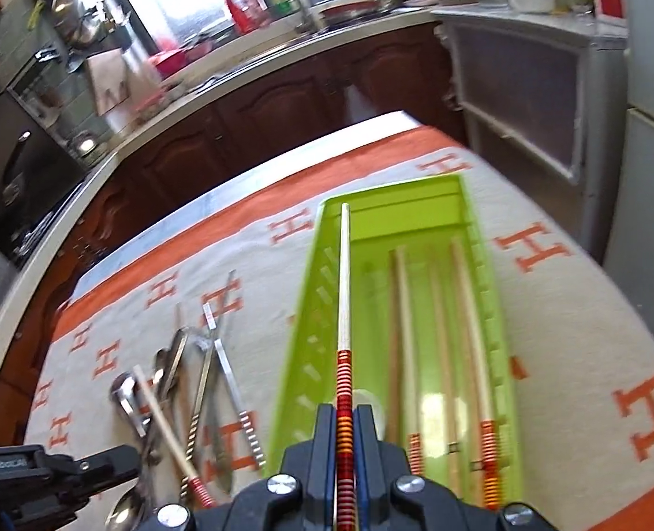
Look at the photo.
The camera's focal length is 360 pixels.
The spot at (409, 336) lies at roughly 0.216 meters from the camera.
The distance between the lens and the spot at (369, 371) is 0.215 meters.
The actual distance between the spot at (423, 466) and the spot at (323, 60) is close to 1.060 meters.
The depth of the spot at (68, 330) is 0.450 meters.
